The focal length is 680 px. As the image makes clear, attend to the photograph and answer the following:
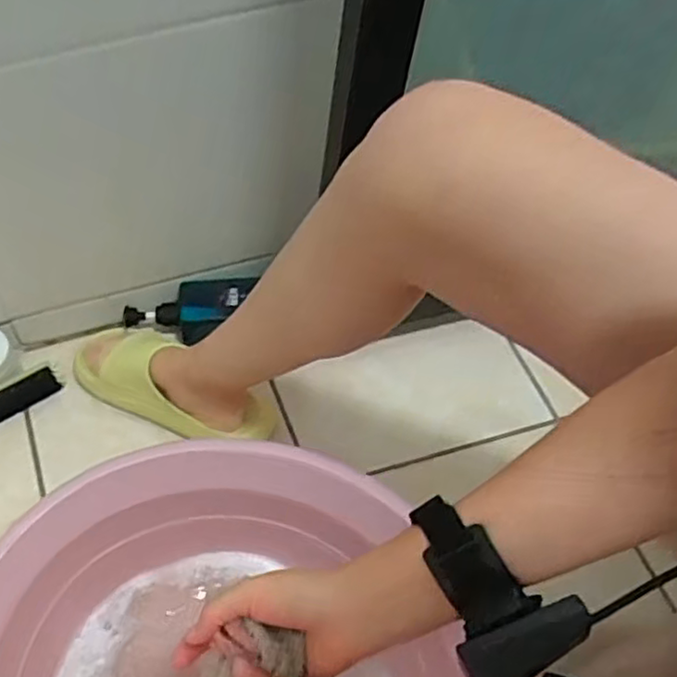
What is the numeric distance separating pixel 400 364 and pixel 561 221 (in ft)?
1.404

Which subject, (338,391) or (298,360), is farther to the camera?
(338,391)

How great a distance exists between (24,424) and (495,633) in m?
0.645

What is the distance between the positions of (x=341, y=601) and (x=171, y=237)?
592 mm

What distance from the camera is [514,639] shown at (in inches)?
14.25

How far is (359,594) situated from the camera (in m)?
0.376

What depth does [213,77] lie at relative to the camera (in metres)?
0.739

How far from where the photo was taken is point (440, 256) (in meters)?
0.456

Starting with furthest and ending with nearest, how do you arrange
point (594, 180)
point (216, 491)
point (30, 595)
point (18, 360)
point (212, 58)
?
point (18, 360)
point (212, 58)
point (216, 491)
point (30, 595)
point (594, 180)

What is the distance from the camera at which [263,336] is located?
0.608 meters

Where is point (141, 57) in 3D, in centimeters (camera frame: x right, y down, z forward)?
(-19.3, -25.9, 69.0)

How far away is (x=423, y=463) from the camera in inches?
33.44

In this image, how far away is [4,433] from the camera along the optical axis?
0.779 m

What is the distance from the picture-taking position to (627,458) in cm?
35.1

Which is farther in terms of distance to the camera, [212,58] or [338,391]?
[338,391]

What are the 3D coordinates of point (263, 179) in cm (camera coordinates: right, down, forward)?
(-9.7, -18.2, 86.5)

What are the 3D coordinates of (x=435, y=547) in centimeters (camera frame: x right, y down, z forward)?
(5.3, 11.7, 37.6)

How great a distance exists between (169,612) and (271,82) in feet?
1.831

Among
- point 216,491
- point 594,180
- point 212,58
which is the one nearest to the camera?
point 594,180

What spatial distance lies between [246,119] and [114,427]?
377mm

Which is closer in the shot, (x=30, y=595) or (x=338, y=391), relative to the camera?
(x=30, y=595)

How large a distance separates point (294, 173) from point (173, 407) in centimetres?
30.3

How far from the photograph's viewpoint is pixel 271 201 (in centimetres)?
87.8
